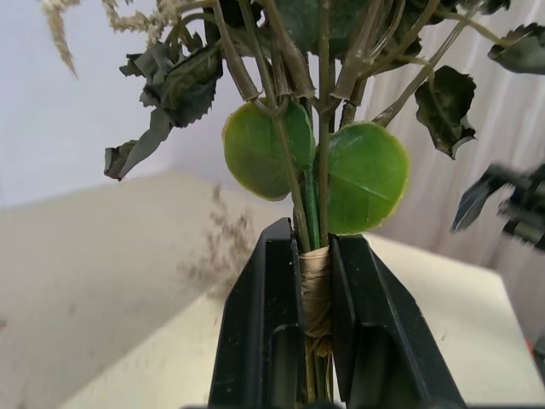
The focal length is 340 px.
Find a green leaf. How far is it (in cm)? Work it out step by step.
Position in the image: (444, 100)
Opposite edges: (428, 130), (475, 86)
Size in pixels = √((475 − 428)² + (130 − 86)²) = 64 px
Physical size ≈ 1.8 cm
Depth = focal length × physical size ÷ size in pixels = 340 × 1.8 ÷ 64 = 9.6 cm
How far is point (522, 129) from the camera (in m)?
0.90
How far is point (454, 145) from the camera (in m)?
0.10
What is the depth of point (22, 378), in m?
0.28
